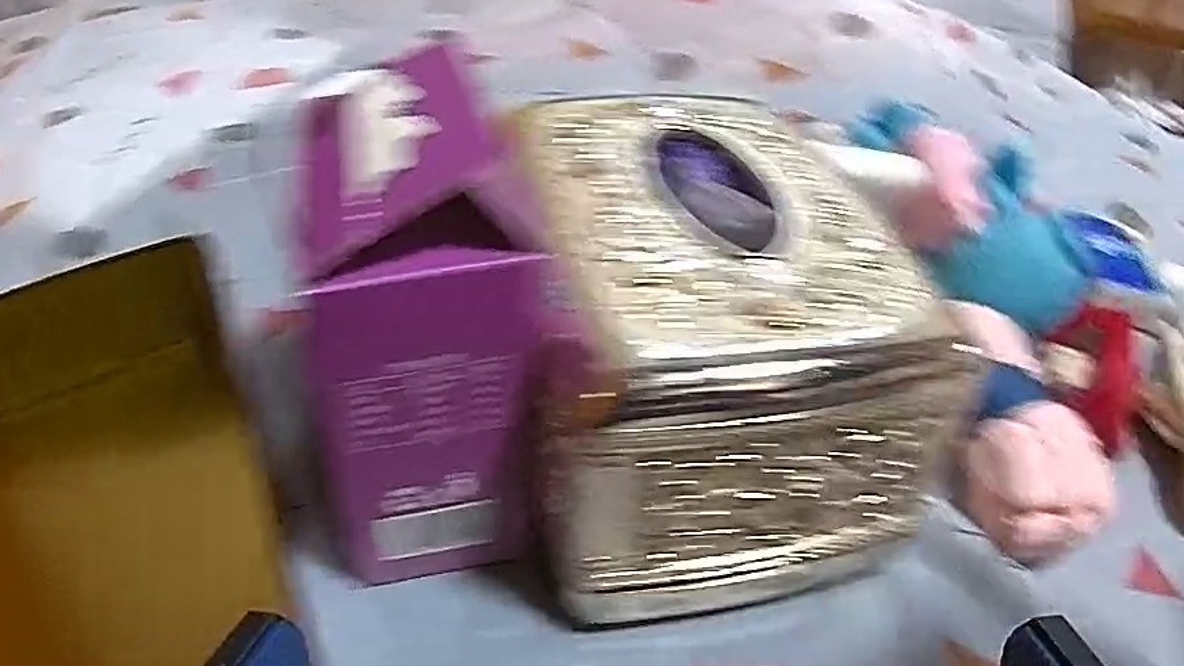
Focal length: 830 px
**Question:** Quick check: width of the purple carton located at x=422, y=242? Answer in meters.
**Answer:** Roughly 0.060 meters.

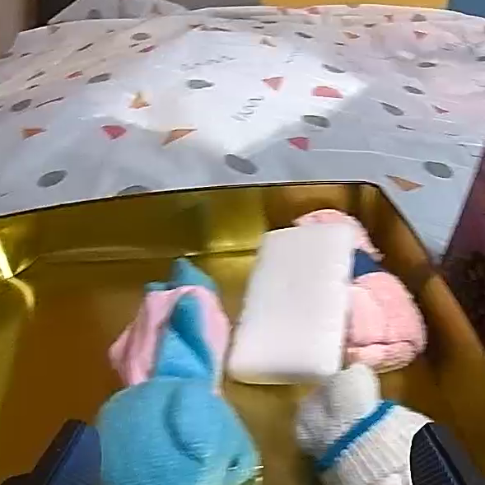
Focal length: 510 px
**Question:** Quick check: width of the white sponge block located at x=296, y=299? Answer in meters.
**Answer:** Roughly 0.059 meters.

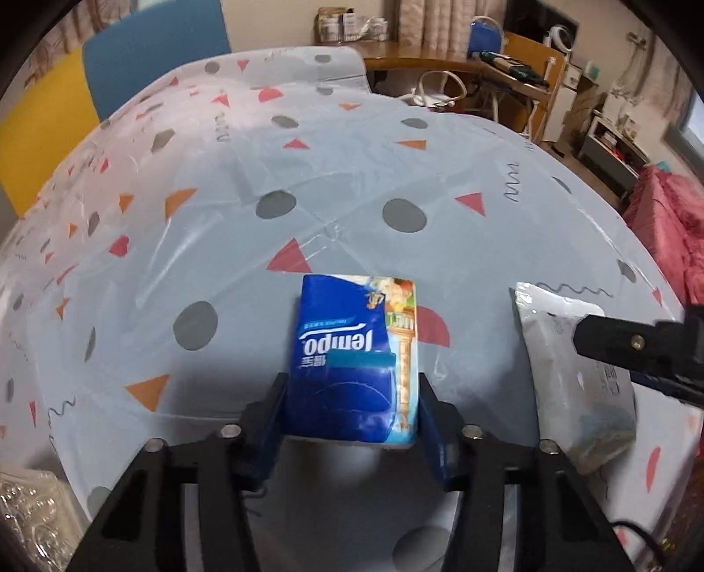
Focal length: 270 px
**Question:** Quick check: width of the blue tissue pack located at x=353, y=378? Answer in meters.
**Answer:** Roughly 0.051 meters.

